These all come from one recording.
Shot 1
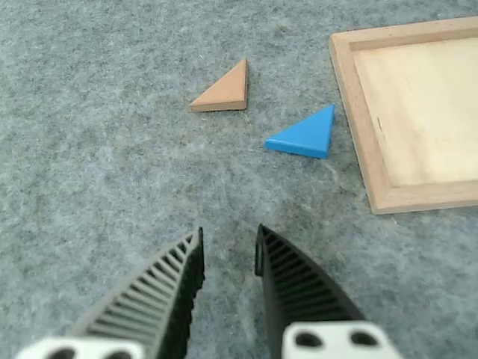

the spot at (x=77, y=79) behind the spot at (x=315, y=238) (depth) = 0.063 m
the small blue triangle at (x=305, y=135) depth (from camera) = 0.187 m
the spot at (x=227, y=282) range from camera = 0.164 m
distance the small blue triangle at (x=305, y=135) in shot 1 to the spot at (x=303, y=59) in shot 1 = 0.066 m
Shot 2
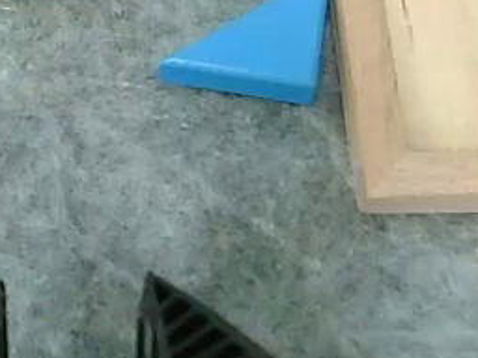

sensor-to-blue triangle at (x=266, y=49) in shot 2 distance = 0.190 m
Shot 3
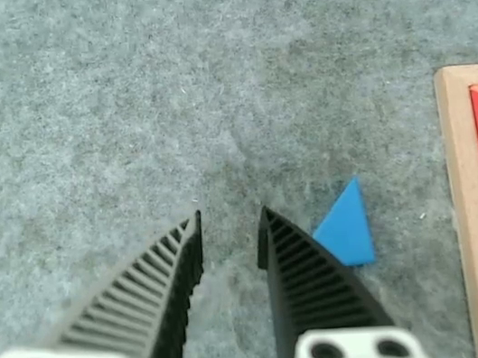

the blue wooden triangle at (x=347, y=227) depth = 0.164 m
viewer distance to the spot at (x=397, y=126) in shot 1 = 0.192 m
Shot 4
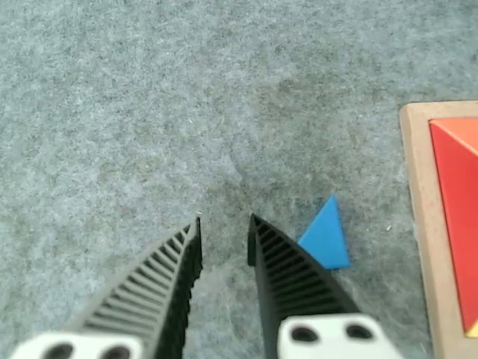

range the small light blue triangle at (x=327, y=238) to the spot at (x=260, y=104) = 0.085 m
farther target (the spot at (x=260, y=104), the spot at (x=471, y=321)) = The spot at (x=260, y=104)
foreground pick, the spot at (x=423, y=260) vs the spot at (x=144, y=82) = The spot at (x=423, y=260)
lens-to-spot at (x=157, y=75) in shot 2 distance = 0.196 m
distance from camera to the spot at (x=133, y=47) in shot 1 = 0.243 m
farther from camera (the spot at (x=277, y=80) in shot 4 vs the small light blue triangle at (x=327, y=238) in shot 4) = The spot at (x=277, y=80) in shot 4
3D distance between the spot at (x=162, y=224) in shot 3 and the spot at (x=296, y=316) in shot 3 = 0.106 m
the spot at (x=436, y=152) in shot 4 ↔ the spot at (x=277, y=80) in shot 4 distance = 0.094 m
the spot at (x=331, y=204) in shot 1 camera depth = 0.178 m
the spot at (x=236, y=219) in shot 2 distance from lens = 0.182 m
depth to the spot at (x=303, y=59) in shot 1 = 0.224 m
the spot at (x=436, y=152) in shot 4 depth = 0.170 m
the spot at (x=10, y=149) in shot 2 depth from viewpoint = 0.185 m
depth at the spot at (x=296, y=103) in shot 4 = 0.195 m
